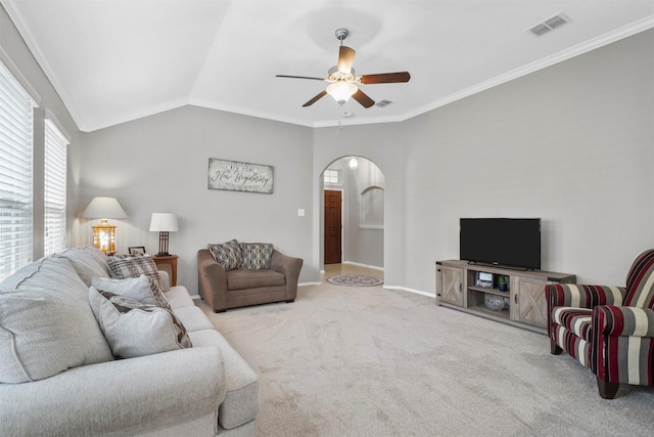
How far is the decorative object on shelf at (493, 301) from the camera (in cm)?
406.2
